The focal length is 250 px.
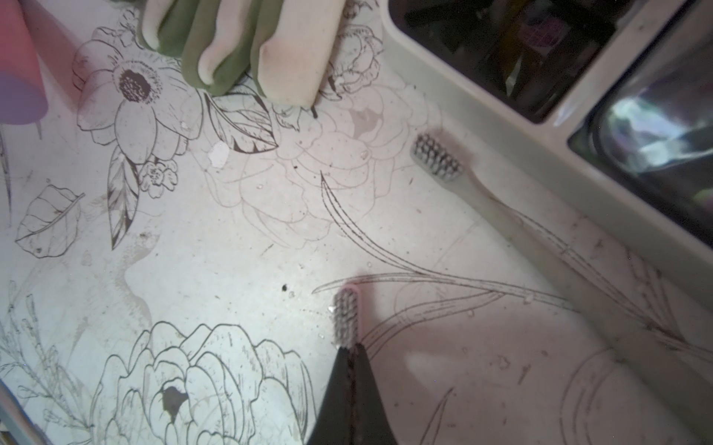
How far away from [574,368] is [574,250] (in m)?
0.038

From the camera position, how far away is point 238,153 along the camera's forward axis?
11.9cm

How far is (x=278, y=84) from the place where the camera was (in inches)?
4.10

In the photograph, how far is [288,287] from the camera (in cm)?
11.1

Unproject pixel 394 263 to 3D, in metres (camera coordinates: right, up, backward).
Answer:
(0.018, -0.017, -0.101)

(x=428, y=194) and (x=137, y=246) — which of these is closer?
(x=428, y=194)

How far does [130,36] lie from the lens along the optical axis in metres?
0.137

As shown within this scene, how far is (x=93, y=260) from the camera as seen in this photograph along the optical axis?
13.7 centimetres

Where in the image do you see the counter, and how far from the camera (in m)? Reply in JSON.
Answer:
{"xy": [231, 270], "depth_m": 0.118}

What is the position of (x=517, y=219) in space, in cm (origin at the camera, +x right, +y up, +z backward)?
(6.2, 0.0, -9.2)

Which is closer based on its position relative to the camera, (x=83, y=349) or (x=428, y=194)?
(x=428, y=194)

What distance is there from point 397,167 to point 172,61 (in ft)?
0.417

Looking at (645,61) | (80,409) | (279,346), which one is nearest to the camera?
(645,61)

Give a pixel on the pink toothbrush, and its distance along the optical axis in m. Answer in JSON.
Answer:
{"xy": [345, 315], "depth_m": 0.103}

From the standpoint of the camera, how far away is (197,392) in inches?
4.71

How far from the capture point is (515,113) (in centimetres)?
7.9

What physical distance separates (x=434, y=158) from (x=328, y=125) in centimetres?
4.8

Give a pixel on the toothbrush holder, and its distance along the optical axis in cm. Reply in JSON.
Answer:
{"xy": [559, 161], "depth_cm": 7.7}

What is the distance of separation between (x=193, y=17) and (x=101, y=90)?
7.4 centimetres

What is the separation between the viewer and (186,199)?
125mm
